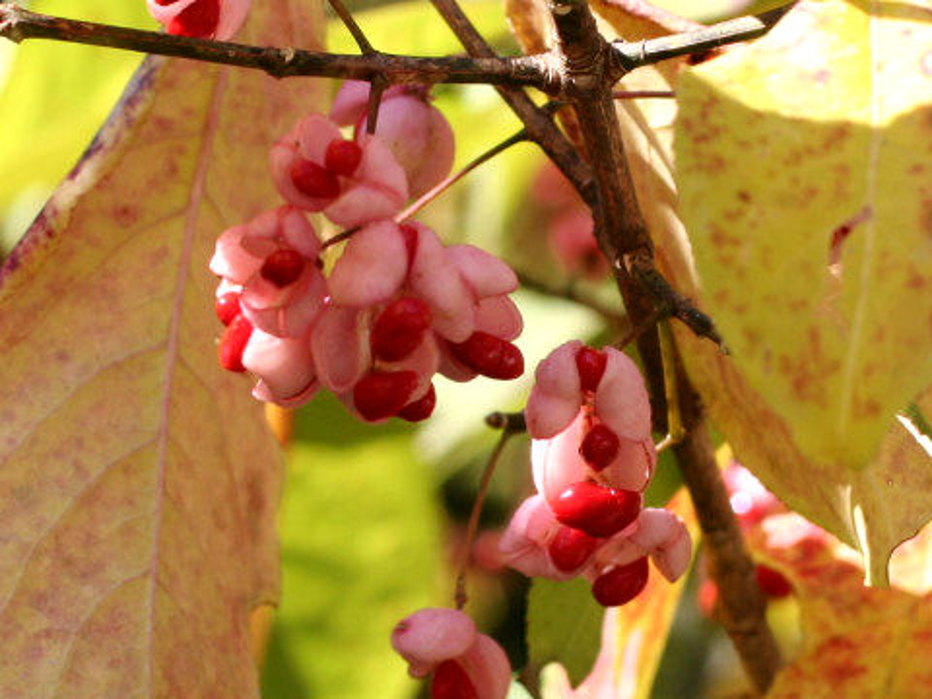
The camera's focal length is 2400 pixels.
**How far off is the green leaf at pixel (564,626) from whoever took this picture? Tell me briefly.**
Roughly 0.200 m from the viewpoint.

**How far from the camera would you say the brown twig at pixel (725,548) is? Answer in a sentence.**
I'd estimate 0.195 m.

